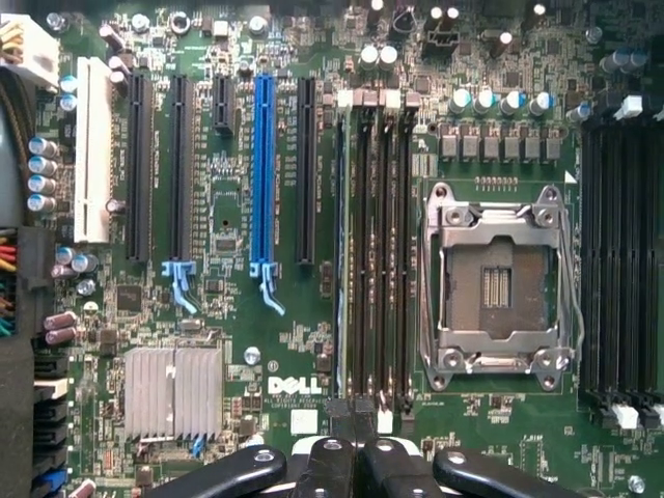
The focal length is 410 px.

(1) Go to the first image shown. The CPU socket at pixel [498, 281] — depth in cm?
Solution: 20.3 cm.
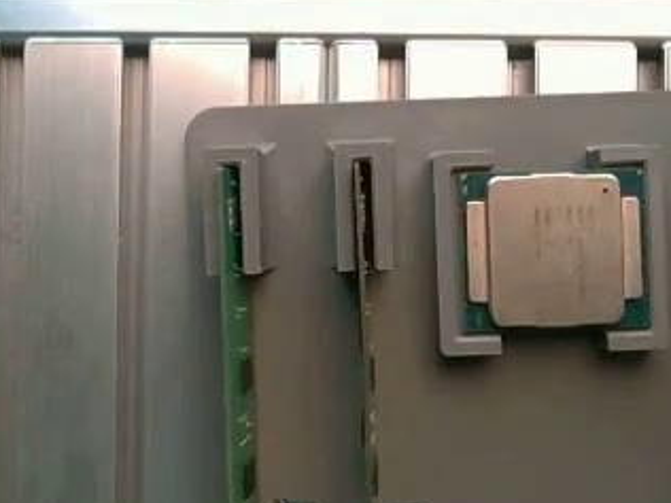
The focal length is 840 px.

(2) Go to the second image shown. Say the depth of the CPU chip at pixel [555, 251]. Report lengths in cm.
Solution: 23.7 cm.
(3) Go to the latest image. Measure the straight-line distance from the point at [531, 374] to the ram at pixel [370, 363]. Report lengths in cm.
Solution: 5.1 cm.
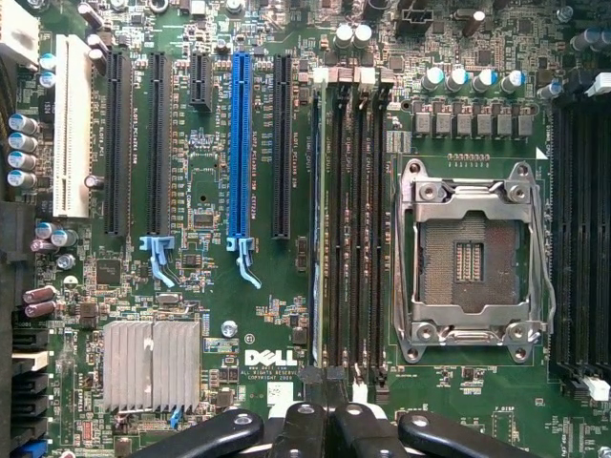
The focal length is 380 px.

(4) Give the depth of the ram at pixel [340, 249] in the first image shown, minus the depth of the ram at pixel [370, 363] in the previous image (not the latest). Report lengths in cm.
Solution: -3.6 cm.
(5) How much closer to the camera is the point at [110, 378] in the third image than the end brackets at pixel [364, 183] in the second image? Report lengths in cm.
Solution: 5.0 cm.
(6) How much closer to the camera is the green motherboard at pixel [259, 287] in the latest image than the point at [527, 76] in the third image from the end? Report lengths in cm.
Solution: 2.8 cm.
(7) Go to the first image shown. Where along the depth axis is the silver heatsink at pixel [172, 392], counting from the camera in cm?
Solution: 19.4 cm.
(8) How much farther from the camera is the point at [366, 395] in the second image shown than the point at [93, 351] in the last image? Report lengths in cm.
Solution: 4.2 cm.
